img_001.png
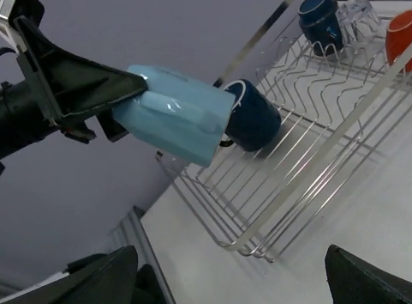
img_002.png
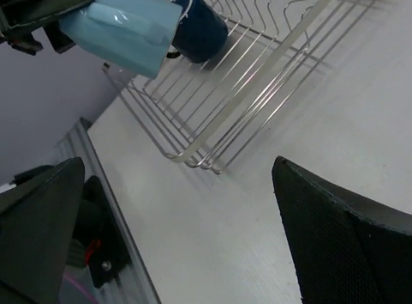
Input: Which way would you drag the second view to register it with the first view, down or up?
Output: Down
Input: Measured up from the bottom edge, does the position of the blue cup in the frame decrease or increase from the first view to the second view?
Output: Increase
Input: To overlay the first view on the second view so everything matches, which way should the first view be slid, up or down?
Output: Up
